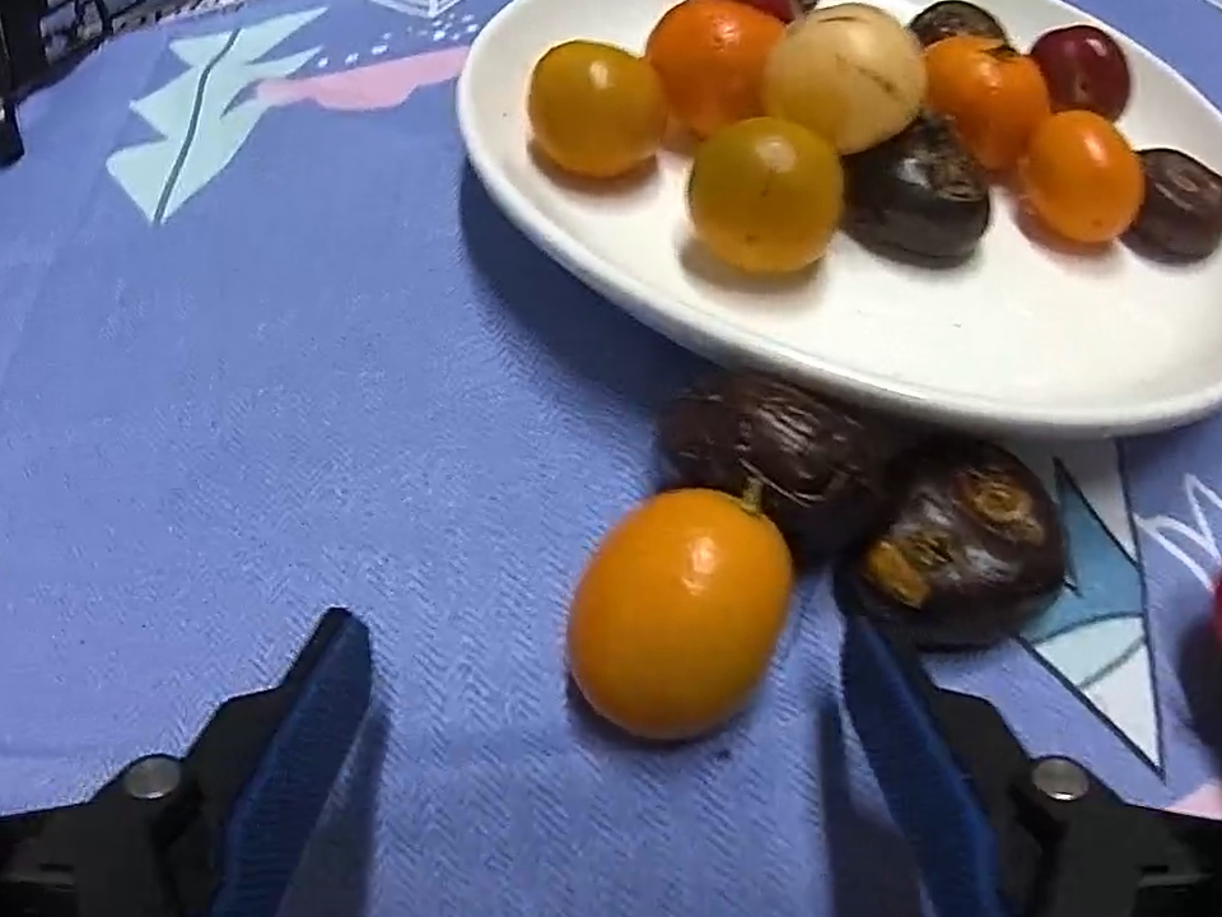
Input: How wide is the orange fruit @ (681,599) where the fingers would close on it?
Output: 31 mm
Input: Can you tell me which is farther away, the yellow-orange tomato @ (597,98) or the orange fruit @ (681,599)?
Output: The yellow-orange tomato
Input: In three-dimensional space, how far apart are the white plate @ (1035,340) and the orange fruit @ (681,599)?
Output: 122 mm
